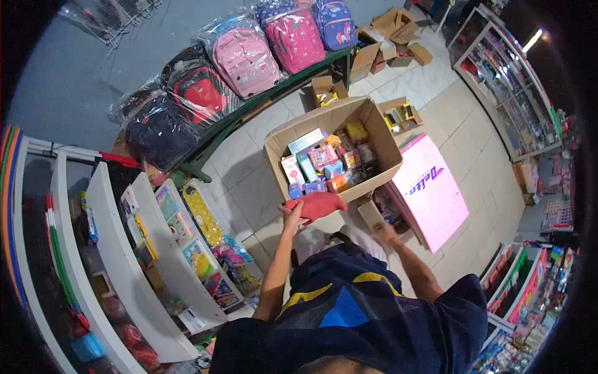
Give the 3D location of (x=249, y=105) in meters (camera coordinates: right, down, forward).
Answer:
(-0.266, -0.519, 1.079)

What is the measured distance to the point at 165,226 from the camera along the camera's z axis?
0.779m

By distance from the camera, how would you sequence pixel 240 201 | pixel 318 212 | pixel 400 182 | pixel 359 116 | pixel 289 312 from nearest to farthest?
pixel 289 312 → pixel 318 212 → pixel 359 116 → pixel 400 182 → pixel 240 201

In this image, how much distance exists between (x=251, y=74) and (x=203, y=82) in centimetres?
27.1

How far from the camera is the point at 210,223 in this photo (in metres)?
1.220

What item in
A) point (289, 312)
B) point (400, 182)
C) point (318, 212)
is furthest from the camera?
point (400, 182)

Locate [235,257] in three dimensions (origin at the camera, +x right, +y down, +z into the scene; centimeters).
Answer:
(-38.2, 44.9, 118.5)

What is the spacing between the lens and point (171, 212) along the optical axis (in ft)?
3.301

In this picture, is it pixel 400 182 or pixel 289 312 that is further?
pixel 400 182

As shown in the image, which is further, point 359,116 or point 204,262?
point 204,262

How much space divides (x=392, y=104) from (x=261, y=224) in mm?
1418

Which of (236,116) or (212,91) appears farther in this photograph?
(236,116)

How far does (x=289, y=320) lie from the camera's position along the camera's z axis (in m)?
0.259

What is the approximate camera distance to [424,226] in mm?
865

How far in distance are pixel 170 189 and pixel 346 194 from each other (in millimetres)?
1042

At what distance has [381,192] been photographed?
1.166 m

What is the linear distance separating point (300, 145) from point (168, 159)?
756 millimetres

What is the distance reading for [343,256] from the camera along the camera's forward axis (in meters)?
0.477

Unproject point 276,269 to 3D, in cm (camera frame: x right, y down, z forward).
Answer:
(-4.5, 21.2, 47.9)

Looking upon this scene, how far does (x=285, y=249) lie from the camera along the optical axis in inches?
20.84

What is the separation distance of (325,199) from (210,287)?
0.864m

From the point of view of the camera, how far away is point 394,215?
1.220m

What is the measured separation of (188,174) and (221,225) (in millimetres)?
479
